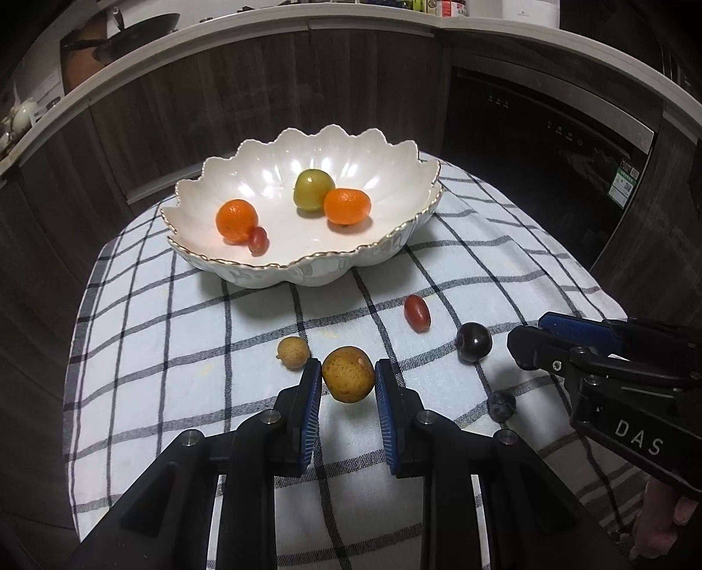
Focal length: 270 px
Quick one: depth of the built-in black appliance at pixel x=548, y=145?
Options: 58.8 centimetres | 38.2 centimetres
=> 38.2 centimetres
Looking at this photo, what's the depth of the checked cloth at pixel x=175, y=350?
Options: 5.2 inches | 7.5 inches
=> 7.5 inches
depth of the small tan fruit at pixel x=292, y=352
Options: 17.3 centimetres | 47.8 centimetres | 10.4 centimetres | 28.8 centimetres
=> 17.3 centimetres
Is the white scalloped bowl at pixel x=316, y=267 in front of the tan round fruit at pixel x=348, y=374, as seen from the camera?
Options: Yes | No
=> No
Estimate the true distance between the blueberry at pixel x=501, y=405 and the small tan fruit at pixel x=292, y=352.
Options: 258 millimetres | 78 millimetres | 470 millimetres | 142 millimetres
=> 142 millimetres
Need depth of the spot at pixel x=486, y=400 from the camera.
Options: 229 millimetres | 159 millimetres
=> 159 millimetres
